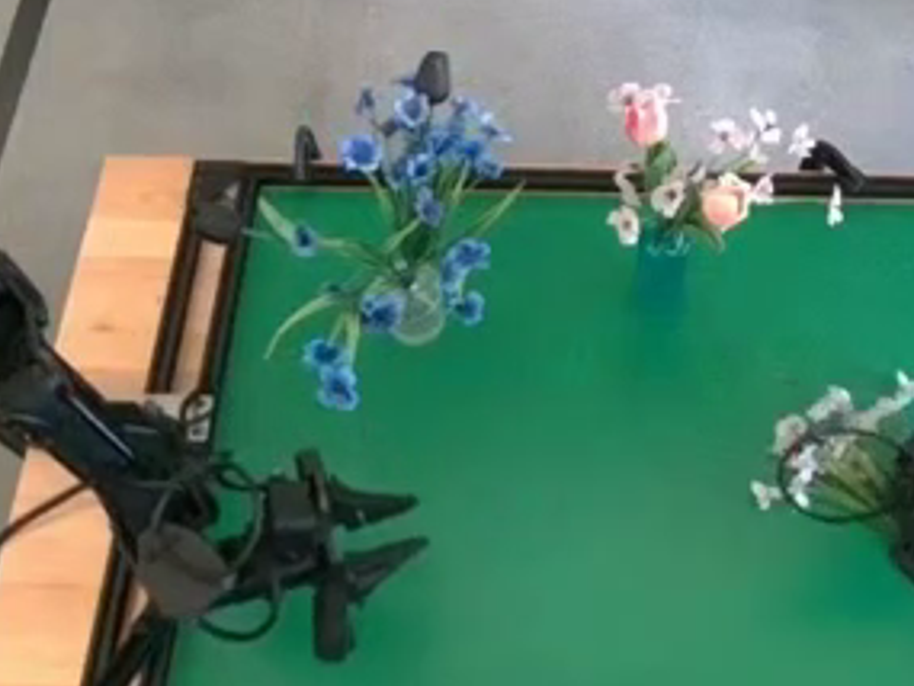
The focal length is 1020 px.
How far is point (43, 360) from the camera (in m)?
0.719
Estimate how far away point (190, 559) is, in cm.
77.2
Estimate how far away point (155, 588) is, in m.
0.763
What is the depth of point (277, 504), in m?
0.815
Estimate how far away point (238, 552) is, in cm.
84.9
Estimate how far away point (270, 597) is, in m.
0.873
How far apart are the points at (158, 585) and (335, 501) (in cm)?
16.3
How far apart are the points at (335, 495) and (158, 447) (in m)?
0.172
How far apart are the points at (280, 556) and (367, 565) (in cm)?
7.2
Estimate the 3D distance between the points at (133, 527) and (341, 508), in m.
0.167
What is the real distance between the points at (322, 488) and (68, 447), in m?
0.219
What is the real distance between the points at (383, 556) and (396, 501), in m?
0.055
